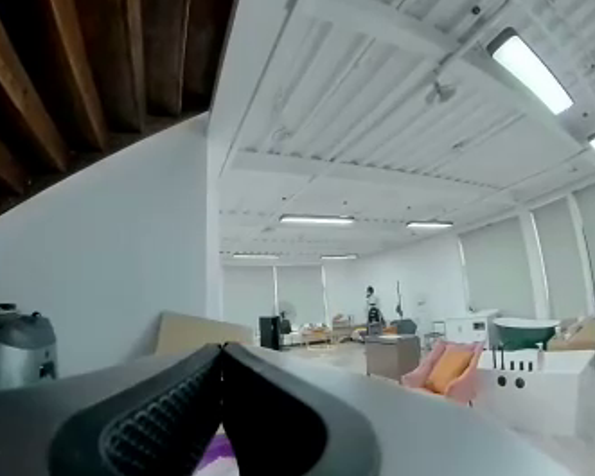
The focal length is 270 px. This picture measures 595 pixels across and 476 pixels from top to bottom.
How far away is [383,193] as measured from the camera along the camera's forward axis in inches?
151.83

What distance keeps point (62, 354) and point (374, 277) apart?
5474mm

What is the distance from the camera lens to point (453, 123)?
241.6 cm

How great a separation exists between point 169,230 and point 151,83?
0.889 m

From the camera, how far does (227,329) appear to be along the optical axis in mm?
1519

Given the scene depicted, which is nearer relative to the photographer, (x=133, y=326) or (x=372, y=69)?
(x=133, y=326)

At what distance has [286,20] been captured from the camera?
3.320ft

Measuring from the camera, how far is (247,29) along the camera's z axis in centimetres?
102.5

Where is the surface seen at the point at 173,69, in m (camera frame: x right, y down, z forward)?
(-0.618, -0.903, 1.172)

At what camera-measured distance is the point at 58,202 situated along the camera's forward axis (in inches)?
45.77

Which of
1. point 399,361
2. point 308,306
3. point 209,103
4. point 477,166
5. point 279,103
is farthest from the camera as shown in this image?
point 308,306

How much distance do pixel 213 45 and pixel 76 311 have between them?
5.521 feet

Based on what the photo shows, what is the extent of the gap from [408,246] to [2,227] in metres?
6.261

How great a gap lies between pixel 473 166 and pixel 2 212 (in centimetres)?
476.5

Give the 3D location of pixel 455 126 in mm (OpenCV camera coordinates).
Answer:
(1575, -1027, 2466)

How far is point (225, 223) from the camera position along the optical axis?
4.230m

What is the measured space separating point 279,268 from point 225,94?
15.425ft

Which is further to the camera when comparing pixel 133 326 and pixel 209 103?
pixel 209 103

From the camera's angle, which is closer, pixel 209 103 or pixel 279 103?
pixel 209 103

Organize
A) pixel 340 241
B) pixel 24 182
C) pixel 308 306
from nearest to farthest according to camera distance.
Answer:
pixel 24 182
pixel 340 241
pixel 308 306

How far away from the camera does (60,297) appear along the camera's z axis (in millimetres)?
1107

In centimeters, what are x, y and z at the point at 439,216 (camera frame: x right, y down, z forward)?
(250.7, -34.4, 475.3)

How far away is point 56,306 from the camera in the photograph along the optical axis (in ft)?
3.570
